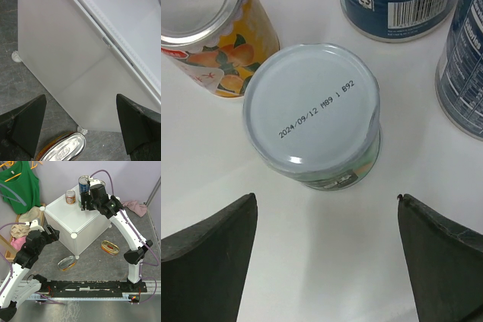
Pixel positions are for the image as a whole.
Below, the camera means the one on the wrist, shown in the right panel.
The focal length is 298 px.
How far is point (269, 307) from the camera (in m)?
0.187
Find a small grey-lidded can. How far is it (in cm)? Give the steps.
Position in the image: (312, 110)
Opposite edges: (243, 119), (379, 116)
Apparent span = sqrt((379 - 243)^2 + (119 - 116)^2) = 136 px
Real span ≈ 6.3 cm
Distance = focal length * real span / apparent span = 298 * 6.3 / 136 = 13.8 cm
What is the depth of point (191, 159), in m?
0.216
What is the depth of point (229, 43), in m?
0.161
